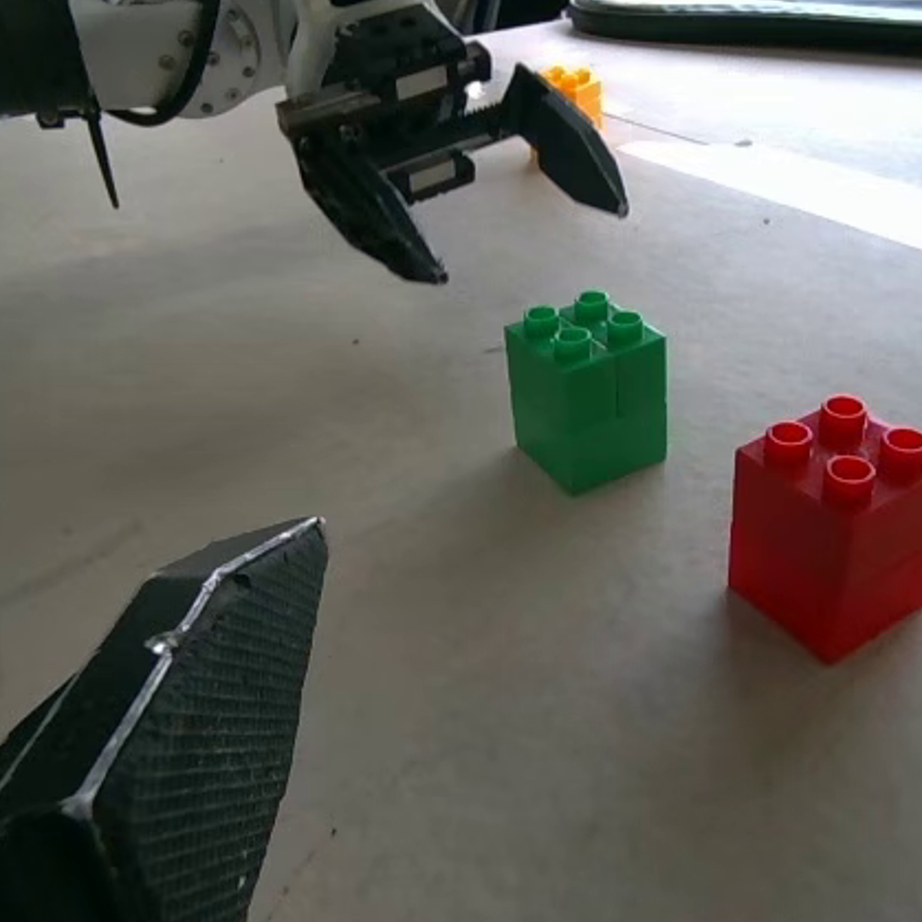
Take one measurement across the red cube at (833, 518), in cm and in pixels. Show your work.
Actual size ≈ 4.8 cm
Endpoints: (806, 642), (860, 404)
Size in the image = √((860 - 806)² + (642 - 404)²) = 244 px
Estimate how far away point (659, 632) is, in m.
0.18
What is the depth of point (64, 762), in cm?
6.0
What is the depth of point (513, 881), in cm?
13.8
